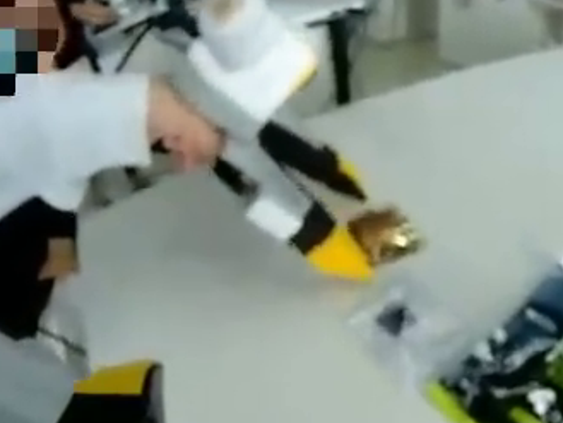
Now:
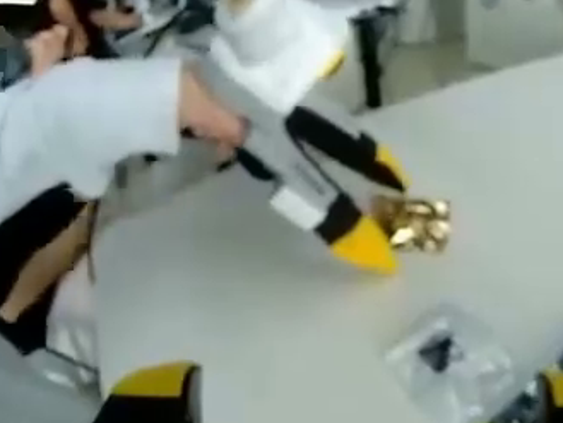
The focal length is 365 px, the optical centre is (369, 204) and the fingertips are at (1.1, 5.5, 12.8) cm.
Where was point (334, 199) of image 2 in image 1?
[309, 207]
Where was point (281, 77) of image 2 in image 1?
[259, 85]
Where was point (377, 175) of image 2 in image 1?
[340, 186]
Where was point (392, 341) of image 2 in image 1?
[353, 309]
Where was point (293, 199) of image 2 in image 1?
[269, 208]
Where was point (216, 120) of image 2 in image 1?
[190, 133]
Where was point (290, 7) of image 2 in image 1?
[271, 18]
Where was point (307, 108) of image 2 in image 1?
[278, 124]
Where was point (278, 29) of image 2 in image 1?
[259, 37]
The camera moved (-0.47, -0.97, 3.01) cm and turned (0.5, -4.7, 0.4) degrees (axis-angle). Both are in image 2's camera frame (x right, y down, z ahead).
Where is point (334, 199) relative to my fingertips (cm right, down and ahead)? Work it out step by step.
In image 1: (309, 207)
Lens distortion: too large to triangulate
Depth by eye ≈ 22.9 cm
Right of the camera = (x - centre x) × depth / focal length = (334 - 369) × 22.9 / 365 = -2.2 cm
Down from the camera = (y - centre y) × depth / focal length = (199 - 204) × 22.9 / 365 = -0.3 cm
From the fingertips = (right, down, depth) - fingertips = (-2.2, -0.3, 22.9) - (1.1, 5.5, 12.8) = (-3.3, -5.8, 10.1) cm
If I closed now, would that point be between the fingertips? no
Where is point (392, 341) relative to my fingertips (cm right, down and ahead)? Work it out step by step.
In image 1: (353, 309)
Lens distortion: too large to triangulate
Depth by eye ≈ 21.0 cm
Right of the camera ≈ 1.4 cm
Down from the camera ≈ 8.3 cm
From the fingertips = (right, down, depth) - fingertips = (1.4, 8.3, 21.0) - (1.1, 5.5, 12.8) = (0.3, 2.8, 8.2) cm
If I closed now, would that point be between the fingertips? no
